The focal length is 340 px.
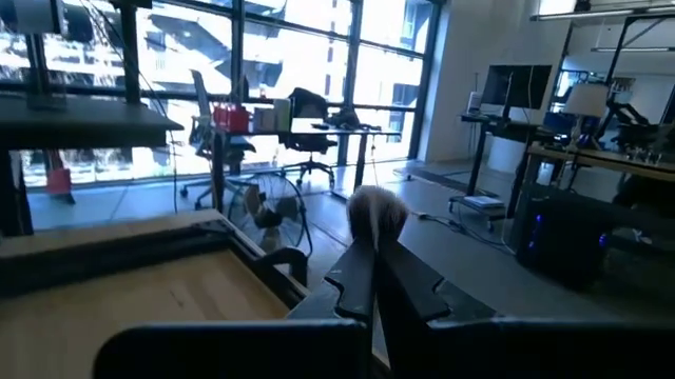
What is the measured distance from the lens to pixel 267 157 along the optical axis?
11.118ft

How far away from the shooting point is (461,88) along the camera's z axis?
5.005m

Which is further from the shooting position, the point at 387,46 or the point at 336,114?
the point at 387,46

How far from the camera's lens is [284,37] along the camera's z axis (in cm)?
350.0

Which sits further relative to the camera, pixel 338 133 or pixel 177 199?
pixel 177 199

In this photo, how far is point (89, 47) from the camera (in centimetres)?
261.9

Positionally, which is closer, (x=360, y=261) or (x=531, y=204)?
(x=360, y=261)

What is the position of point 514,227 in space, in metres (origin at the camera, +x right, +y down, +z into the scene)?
(1.381, 0.309, 2.773)

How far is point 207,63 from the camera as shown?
3162mm

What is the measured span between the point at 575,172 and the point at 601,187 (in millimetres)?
285

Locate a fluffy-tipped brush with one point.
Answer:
(377, 214)

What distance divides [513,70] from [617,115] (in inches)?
63.68

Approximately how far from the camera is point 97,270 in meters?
0.464

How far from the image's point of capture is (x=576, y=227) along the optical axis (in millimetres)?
2225

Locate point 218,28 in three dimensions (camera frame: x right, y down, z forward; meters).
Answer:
(-1.157, -1.490, 3.147)

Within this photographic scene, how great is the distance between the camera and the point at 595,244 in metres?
2.140

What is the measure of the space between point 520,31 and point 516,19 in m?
0.340

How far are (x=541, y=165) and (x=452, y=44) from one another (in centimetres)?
260.4
